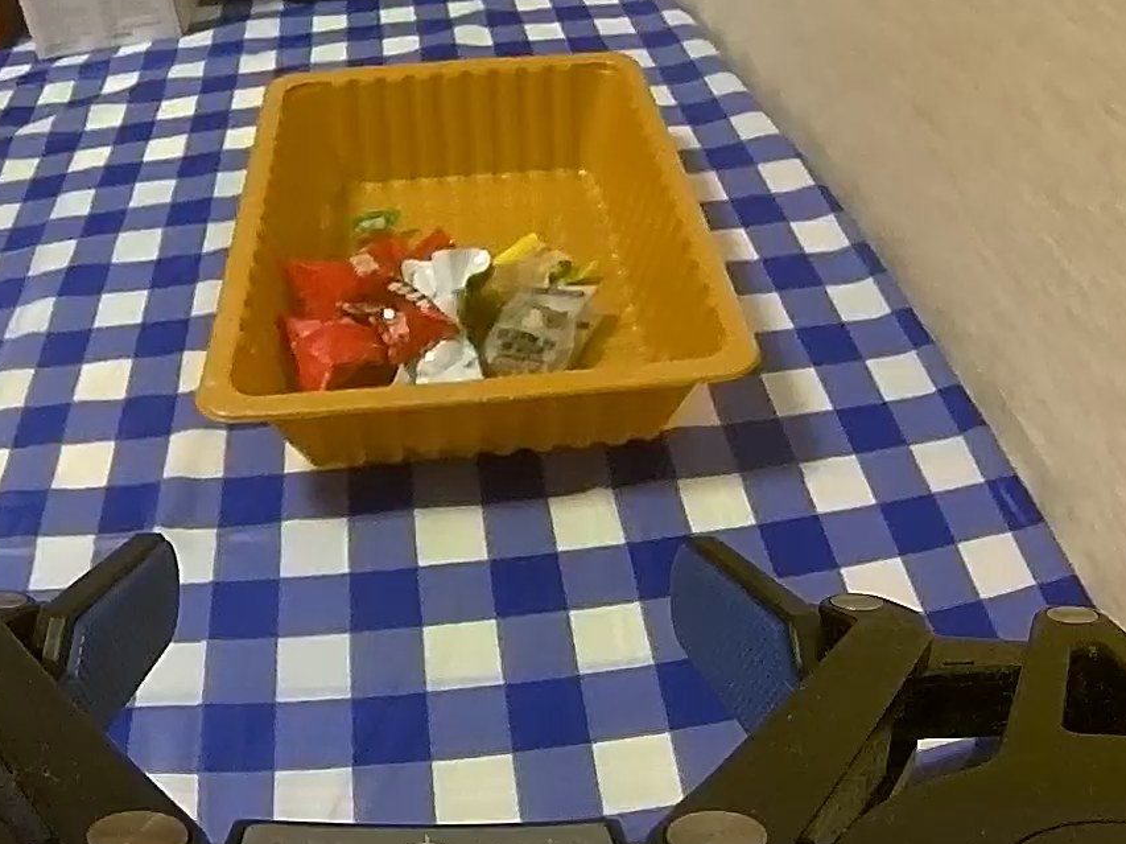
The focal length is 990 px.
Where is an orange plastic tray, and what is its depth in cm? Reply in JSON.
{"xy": [496, 148], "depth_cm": 57.6}
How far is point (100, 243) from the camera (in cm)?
57.0
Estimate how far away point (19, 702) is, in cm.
7.2
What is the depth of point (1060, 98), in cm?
32.8
